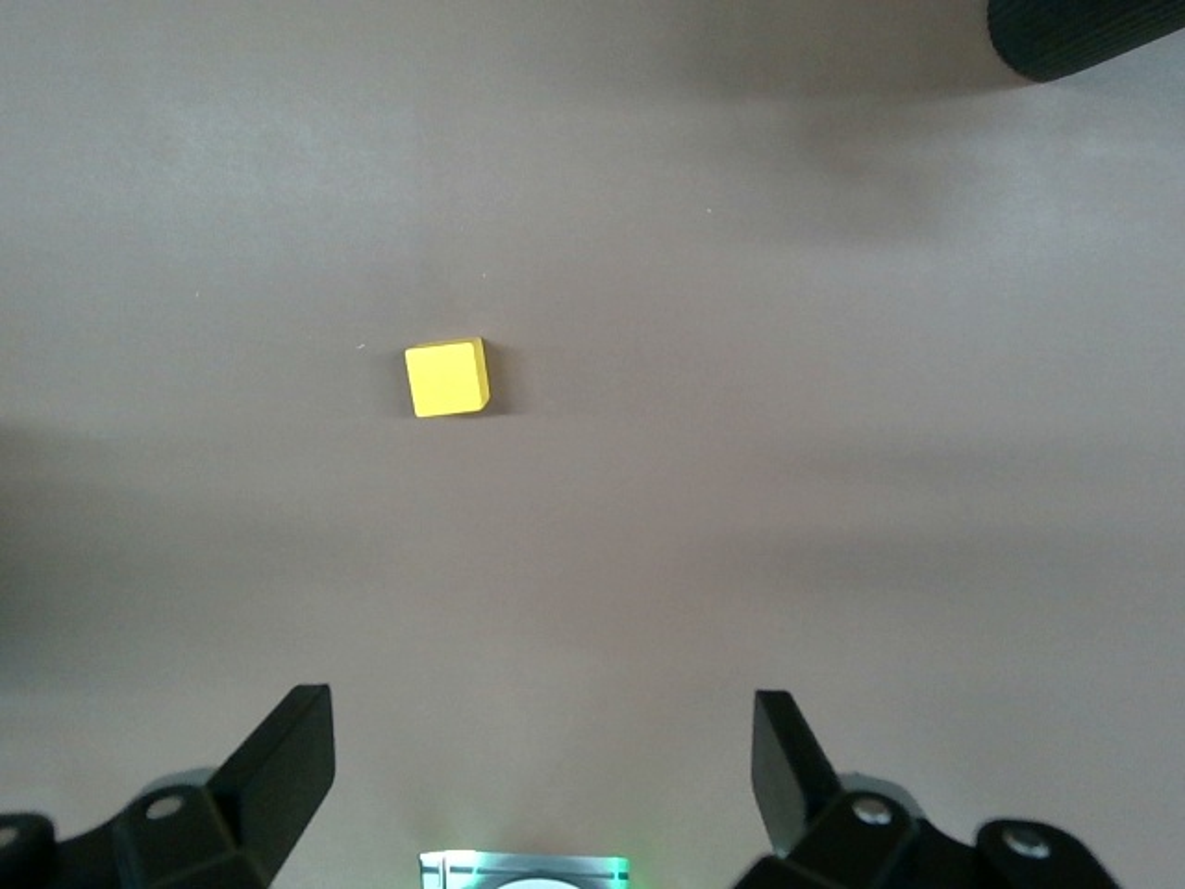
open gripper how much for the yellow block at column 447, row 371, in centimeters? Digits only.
5.5
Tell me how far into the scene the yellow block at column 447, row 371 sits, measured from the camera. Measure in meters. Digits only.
0.517
